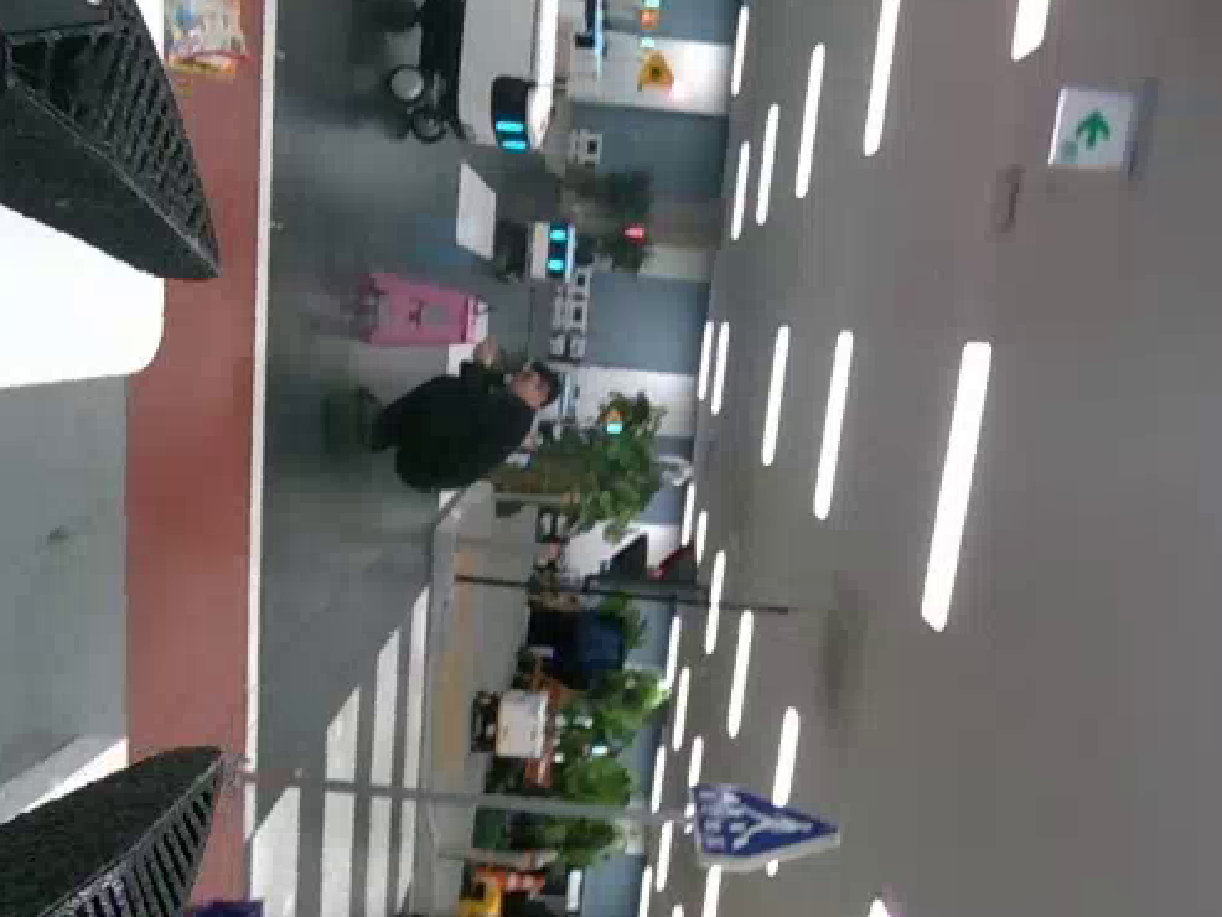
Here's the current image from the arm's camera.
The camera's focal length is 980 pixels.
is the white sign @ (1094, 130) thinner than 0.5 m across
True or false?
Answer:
True.
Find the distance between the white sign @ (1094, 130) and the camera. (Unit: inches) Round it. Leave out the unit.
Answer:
118
